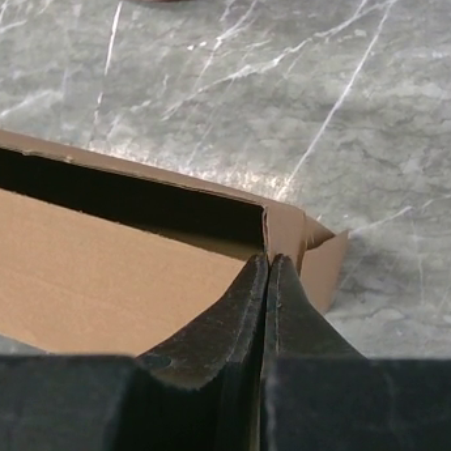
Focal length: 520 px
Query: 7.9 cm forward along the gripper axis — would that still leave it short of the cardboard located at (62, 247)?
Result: No.
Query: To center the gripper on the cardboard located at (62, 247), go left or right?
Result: Left.
